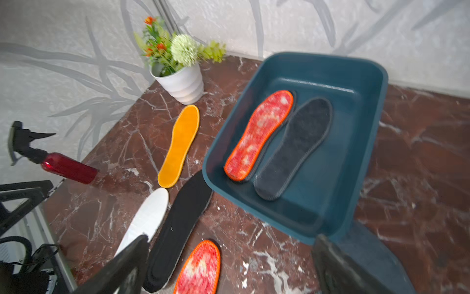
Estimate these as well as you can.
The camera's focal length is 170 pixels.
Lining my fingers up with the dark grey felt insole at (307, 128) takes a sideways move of 16.6cm right.
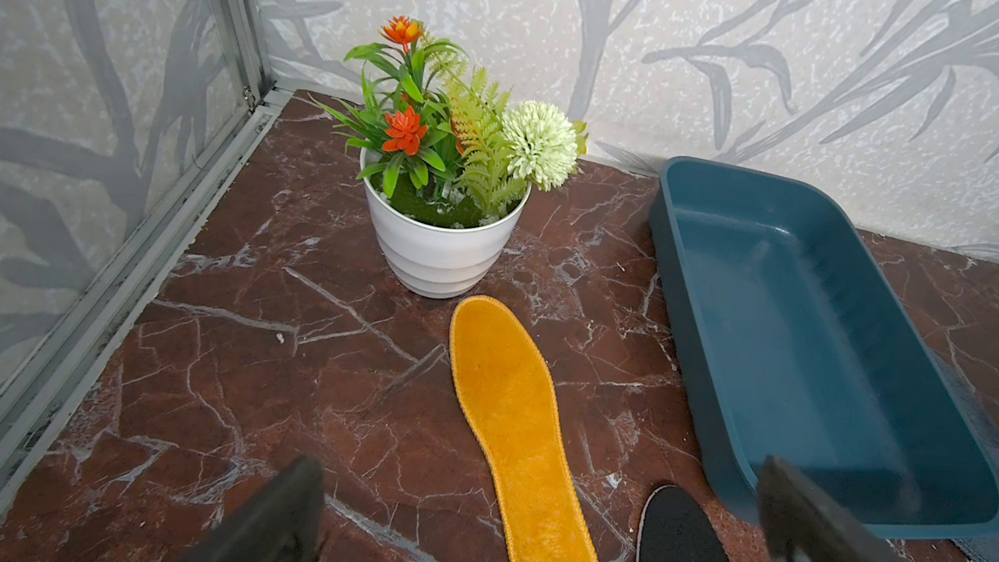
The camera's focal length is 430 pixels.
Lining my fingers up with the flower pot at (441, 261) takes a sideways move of 7.6cm left.
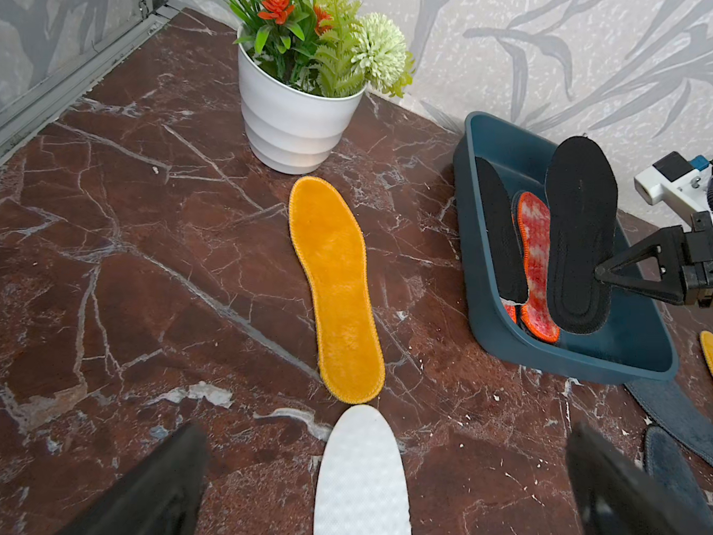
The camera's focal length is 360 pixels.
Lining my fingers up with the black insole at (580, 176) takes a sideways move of 22.2cm right.
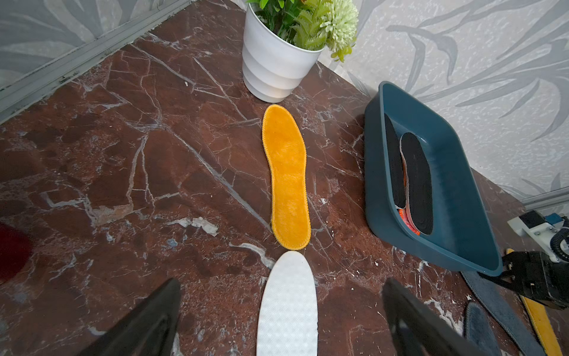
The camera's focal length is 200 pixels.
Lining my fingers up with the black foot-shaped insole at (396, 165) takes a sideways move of 22.4cm right.
